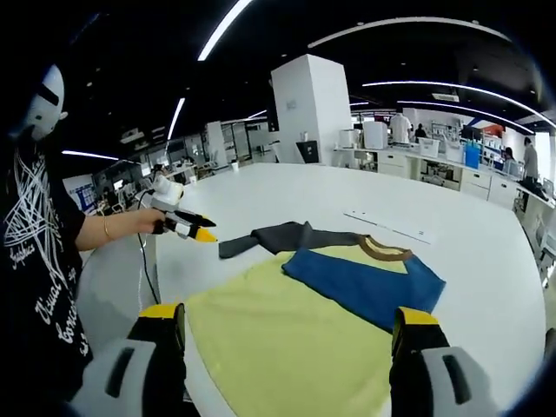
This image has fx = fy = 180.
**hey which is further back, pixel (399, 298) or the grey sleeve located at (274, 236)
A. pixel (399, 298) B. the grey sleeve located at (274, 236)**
B

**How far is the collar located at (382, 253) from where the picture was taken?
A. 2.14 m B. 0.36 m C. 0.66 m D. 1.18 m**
B

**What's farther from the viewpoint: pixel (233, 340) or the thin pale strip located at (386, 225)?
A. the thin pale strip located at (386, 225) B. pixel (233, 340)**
A

